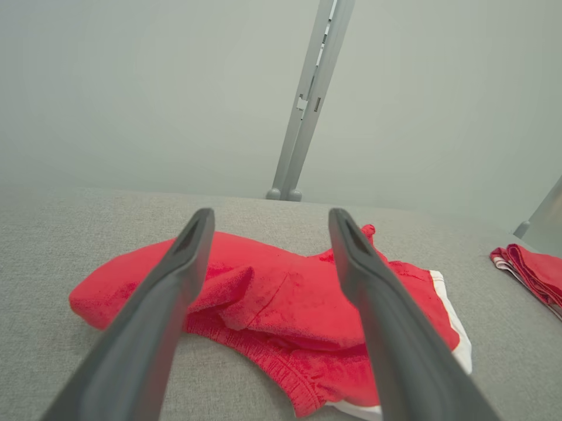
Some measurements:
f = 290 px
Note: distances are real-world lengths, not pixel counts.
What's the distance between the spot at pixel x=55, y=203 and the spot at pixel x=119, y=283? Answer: I get 23.7cm.
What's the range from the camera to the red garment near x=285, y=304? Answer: Somewhere near 21.5cm.
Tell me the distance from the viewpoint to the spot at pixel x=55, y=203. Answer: Approximately 33.8cm.
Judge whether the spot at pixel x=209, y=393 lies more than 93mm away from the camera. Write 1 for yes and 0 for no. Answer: 1
